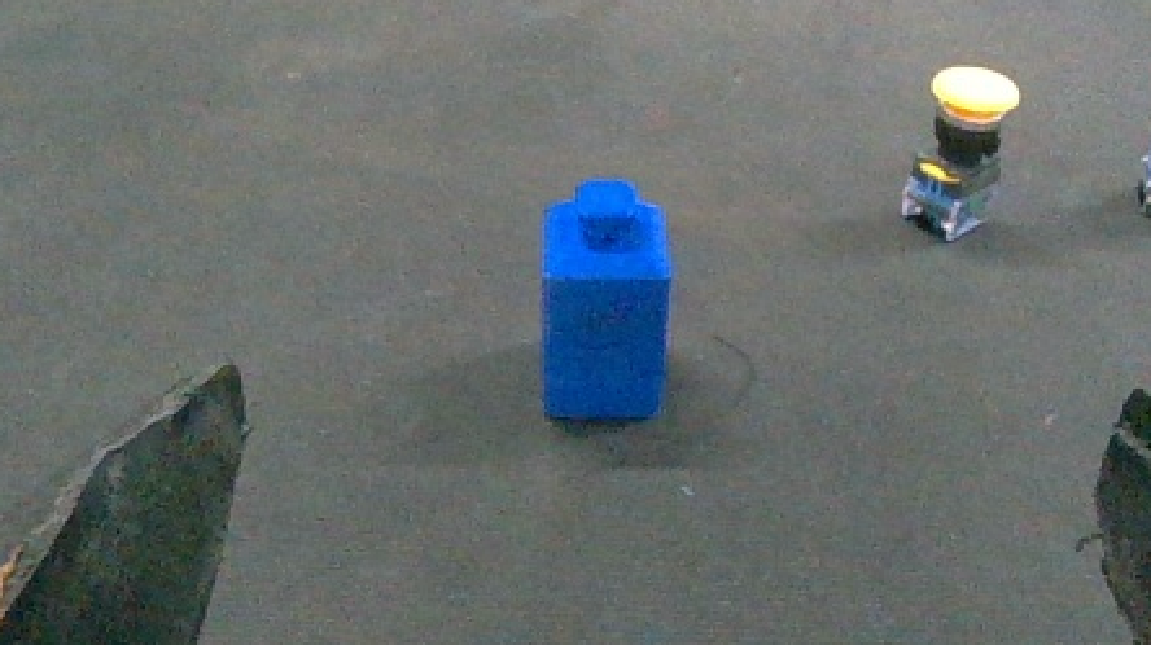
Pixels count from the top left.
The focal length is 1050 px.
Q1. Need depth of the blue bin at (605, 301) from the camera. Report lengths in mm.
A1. 378mm

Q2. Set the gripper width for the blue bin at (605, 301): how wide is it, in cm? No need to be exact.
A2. 4cm

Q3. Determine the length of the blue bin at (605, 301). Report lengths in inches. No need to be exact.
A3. 4in

